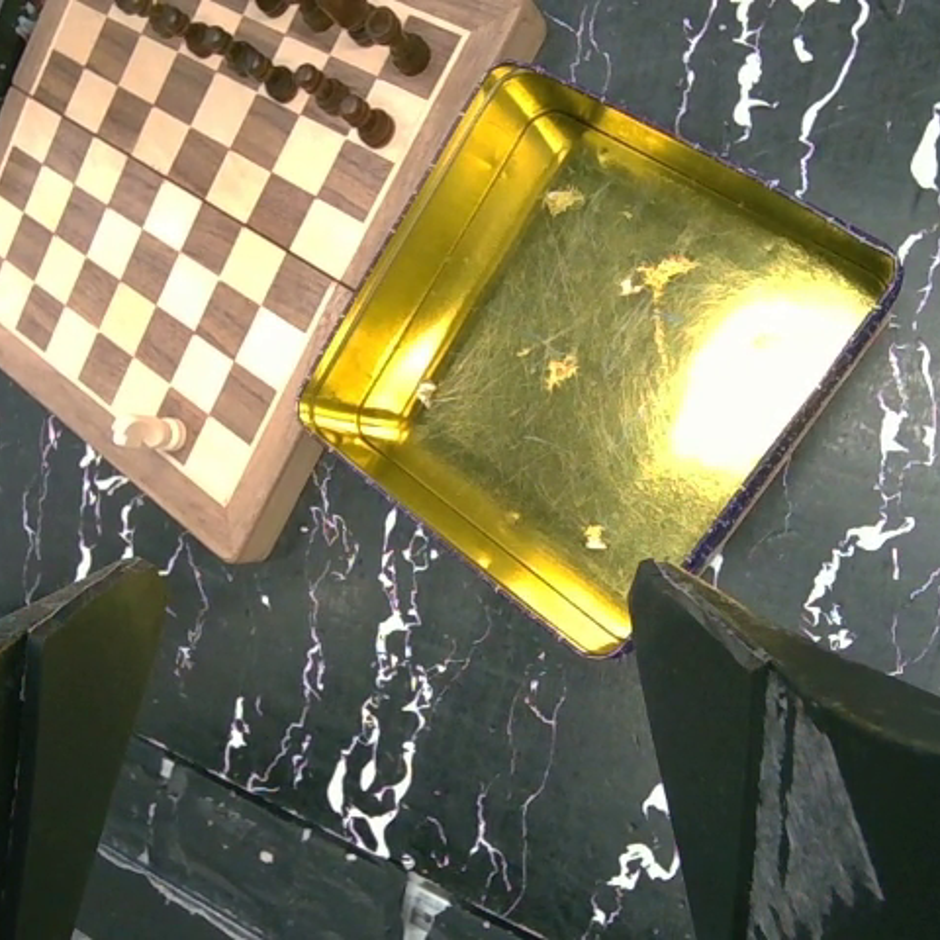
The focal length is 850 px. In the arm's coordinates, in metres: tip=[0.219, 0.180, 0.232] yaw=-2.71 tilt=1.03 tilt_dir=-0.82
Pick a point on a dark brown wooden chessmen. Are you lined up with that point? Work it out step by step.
Dark brown wooden chessmen: pixel (406, 47)
Going straight down, the gripper lands at: (665, 557)
Gap right in the picture ~ -0.094 m
Gap up in the picture ~ 0.221 m
Picture right, in the arm's axes = (cos(yaw), sin(yaw)) = (cos(-2.71), sin(-2.71)) = (-0.908, -0.418)
Picture up, in the arm's axes = (-sin(yaw), cos(yaw)) = (0.418, -0.908)
Move = gap right * picture right + gap up * picture up = -0.094 * (-0.908, -0.418) + 0.221 * (0.418, -0.908) = (0.178, -0.161) m
Goal = tip + move = (0.219, 0.180) + (0.178, -0.161) = (0.397, 0.019) m
Distance to move = sqrt(0.178**2 + (-0.161)**2) = 0.240 m
Lined up (within 0.02 m)? 0.240 >= 0.02, so no
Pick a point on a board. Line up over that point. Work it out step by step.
Board: pixel (181, 214)
Going straight down, the gripper lands at: (665, 557)
Gap right in the picture ~ -0.229 m
Gap up in the picture ~ 0.175 m
Picture right, in the arm's axes = (cos(yaw), sin(yaw)) = (cos(-2.71), sin(-2.71)) = (-0.908, -0.418)
Picture up, in the arm's axes = (-sin(yaw), cos(yaw)) = (0.418, -0.908)
Move = gap right * picture right + gap up * picture up = -0.229 * (-0.908, -0.418) + 0.175 * (0.418, -0.908) = (0.281, -0.063) m
Goal = tip + move = (0.219, 0.180) + (0.281, -0.063) = (0.500, 0.117) m
Distance to move = sqrt(0.281**2 + (-0.063)**2) = 0.288 m
Lined up to begin with (within 0.02 m)? 0.288 >= 0.02, so no
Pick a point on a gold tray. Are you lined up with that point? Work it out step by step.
Gold tray: pixel (613, 322)
Going straight down, the gripper lands at: (665, 557)
Gap right in the picture ~ -0.017 m
Gap up in the picture ~ 0.098 m
Picture right, in the arm's axes = (cos(yaw), sin(yaw)) = (cos(-2.71), sin(-2.71)) = (-0.908, -0.418)
Picture up, in the arm's axes = (-sin(yaw), cos(yaw)) = (0.418, -0.908)
Move = gap right * picture right + gap up * picture up = -0.017 * (-0.908, -0.418) + 0.098 * (0.418, -0.908) = (0.056, -0.082) m
Goal = tip + move = (0.219, 0.180) + (0.056, -0.082) = (0.275, 0.098) m
Distance to move = sqrt(0.056**2 + (-0.082)**2) = 0.099 m
Lined up (within 0.02 m)? 0.099 >= 0.02, so no
